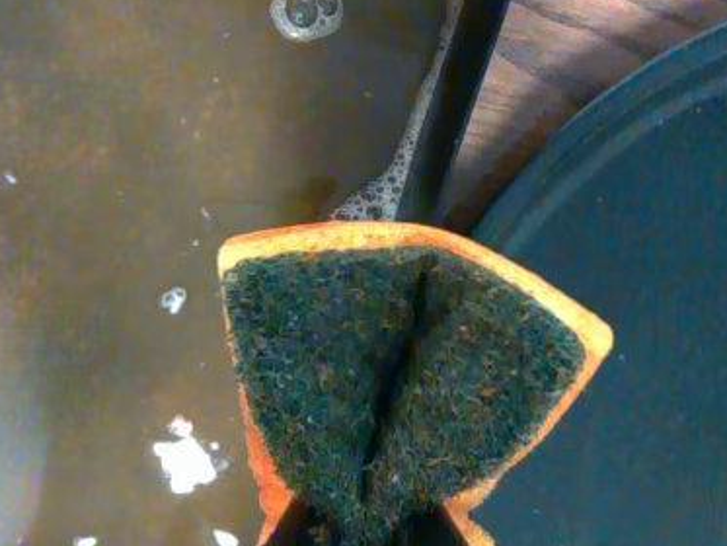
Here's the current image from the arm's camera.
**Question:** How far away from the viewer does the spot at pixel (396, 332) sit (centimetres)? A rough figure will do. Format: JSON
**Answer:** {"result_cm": 9}

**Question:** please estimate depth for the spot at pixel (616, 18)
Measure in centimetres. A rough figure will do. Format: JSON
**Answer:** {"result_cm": 20}

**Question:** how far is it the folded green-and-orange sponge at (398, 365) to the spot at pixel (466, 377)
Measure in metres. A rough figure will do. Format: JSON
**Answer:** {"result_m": 0.01}

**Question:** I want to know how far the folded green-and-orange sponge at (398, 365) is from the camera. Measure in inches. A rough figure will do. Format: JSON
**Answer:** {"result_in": 4}

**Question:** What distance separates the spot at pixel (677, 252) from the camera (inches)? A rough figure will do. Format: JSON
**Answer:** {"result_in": 8}

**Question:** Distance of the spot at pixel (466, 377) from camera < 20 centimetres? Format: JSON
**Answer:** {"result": true}

